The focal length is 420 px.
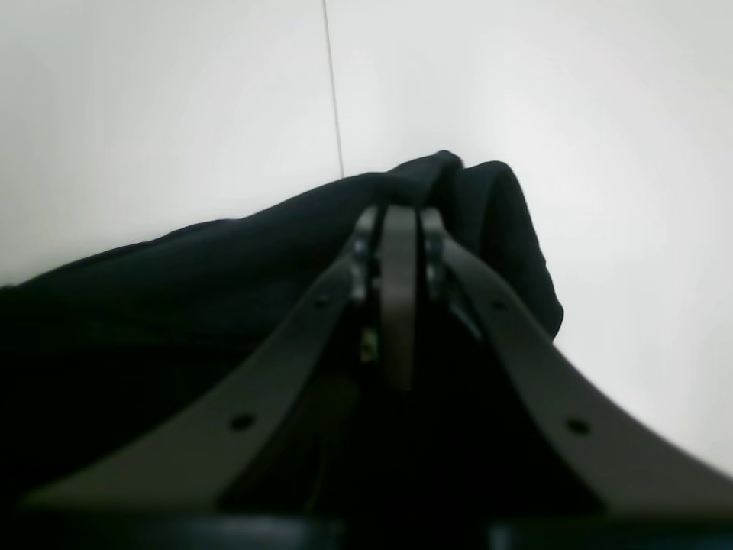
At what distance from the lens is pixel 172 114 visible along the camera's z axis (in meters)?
0.286

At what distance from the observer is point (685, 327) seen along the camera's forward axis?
22.6cm

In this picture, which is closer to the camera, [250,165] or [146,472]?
[146,472]

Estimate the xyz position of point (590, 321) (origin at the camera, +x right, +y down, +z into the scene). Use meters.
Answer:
(0.133, 0.028, 0.236)

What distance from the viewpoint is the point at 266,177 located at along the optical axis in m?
0.266

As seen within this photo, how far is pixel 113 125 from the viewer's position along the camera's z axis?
295 mm

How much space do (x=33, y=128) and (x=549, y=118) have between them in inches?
13.74

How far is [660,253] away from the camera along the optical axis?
230mm

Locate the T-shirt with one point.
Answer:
(148, 305)

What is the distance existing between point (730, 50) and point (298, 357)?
31.9 centimetres

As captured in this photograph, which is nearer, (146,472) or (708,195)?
(146,472)

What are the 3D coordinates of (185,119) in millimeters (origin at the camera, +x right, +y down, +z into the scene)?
(-116, -101, 284)

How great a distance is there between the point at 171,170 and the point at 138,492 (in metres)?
0.269

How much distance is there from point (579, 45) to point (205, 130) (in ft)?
0.793

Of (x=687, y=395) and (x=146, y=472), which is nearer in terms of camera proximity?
(x=146, y=472)

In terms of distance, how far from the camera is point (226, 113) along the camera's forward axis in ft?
0.913

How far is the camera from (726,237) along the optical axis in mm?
226

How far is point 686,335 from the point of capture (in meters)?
0.226
